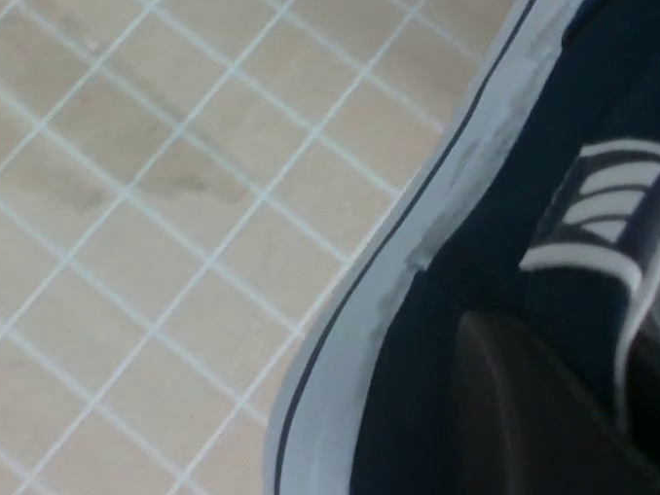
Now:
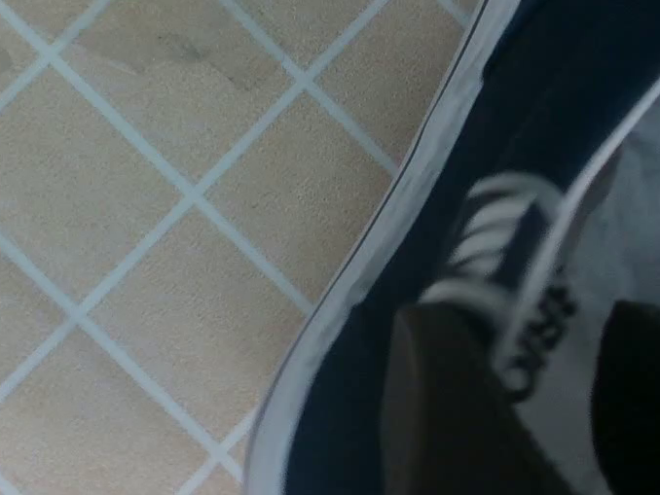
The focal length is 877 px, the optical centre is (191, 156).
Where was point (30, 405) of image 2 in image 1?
[127, 385]
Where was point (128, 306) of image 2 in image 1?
[177, 327]
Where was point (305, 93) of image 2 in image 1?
[264, 202]
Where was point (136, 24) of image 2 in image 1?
[169, 173]
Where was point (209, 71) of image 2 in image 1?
[210, 195]
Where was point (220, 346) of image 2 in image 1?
[229, 346]
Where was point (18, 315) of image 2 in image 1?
[118, 336]
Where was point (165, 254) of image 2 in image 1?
[195, 297]
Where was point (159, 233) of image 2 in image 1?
[190, 286]
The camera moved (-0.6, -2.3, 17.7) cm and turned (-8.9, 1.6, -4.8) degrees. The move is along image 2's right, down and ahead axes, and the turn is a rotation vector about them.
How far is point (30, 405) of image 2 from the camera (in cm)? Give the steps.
Match in image 1: (127, 385)
Lens distortion: small
With the camera's turn undone = (127, 385) rotated by (8.9, -1.6, 4.8) degrees = (92, 238)
Shift in y = 238 − 405 = -167 px
Pixels from centre = 238 − 156 = 82 px
Depth = (focal length × move down − pixels from centre × move ahead) / shift = (877 × (-2.3) − 82 × 17.7) / (-167) = (-2017.1 − 1451.4) / (-167) = -3468.5 / (-167) = 20.8 cm
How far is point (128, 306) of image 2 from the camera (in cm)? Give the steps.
Match in image 1: (177, 327)
Lens distortion: small
With the camera's turn undone = (177, 327) rotated by (8.9, -1.6, 4.8) degrees = (145, 186)
Shift in y = 186 − 306 = -120 px
Pixels from centre = 186 − 156 = 30 px
Depth = (focal length × move down − pixels from centre × move ahead) / shift = (877 × (-2.3) − 30 × 17.7) / (-120) = (-2017.1 − 531) / (-120) = -2548.1 / (-120) = 21.2 cm
